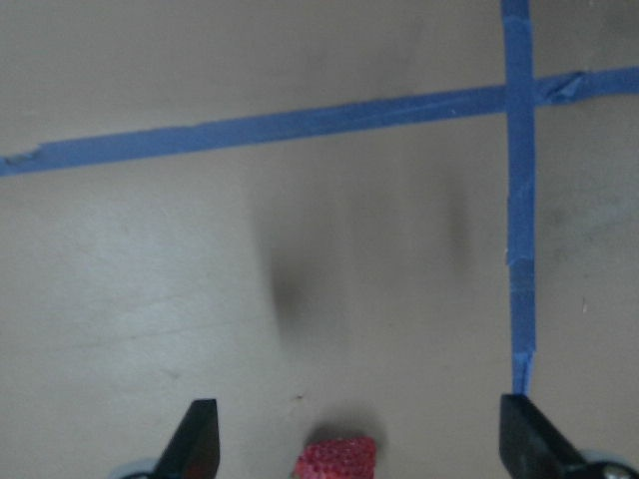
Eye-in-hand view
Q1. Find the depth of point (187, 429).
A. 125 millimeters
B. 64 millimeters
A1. A

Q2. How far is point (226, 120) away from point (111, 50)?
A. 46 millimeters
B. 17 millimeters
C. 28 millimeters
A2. A

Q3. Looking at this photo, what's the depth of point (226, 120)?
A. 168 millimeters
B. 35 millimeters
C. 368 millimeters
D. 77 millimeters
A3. A

